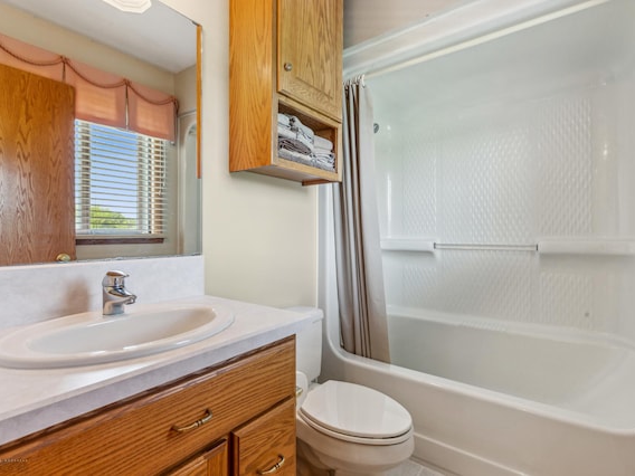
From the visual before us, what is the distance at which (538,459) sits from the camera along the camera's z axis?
4.03ft

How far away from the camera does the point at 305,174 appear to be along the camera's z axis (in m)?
1.51

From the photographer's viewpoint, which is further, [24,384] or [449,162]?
[449,162]

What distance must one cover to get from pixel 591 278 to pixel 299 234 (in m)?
1.70

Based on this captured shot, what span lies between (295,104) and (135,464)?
1275 mm

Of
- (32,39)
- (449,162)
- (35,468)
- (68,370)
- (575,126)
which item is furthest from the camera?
(449,162)

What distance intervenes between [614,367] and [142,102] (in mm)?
2401

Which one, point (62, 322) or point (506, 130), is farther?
point (506, 130)

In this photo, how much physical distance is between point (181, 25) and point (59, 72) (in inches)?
19.8

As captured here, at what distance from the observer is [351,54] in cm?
176

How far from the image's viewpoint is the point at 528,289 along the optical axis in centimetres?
199

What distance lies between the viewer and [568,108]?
6.18 feet

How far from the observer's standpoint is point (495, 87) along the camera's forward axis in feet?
6.73

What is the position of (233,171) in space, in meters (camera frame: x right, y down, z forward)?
(-0.37, -0.29, 1.37)

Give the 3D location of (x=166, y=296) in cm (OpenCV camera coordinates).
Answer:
(-54, 21, 112)

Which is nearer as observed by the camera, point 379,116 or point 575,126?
point 575,126

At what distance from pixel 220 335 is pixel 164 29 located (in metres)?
1.13

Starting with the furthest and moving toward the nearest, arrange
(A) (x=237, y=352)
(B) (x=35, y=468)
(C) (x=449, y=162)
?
(C) (x=449, y=162), (A) (x=237, y=352), (B) (x=35, y=468)

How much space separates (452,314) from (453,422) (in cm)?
96

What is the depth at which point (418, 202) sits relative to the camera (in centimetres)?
245

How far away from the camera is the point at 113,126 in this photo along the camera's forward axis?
3.35ft

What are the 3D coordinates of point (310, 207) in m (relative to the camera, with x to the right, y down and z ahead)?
(-0.04, -0.18, 1.85)

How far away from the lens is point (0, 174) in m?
0.80
